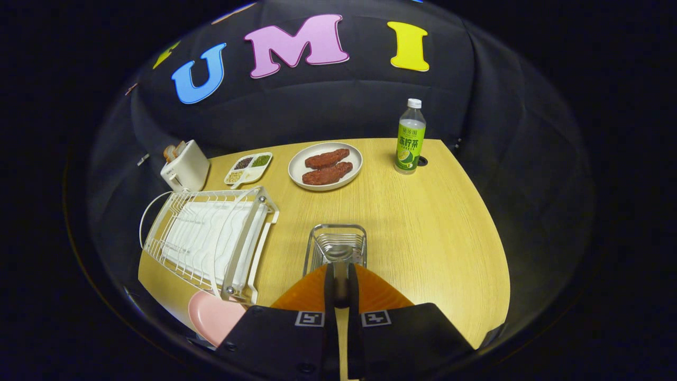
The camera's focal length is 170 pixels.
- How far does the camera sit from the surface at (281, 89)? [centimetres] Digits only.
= 47.5
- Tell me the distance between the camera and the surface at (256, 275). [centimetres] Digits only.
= 27.0
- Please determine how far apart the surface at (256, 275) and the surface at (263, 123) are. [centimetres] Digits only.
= 61.8
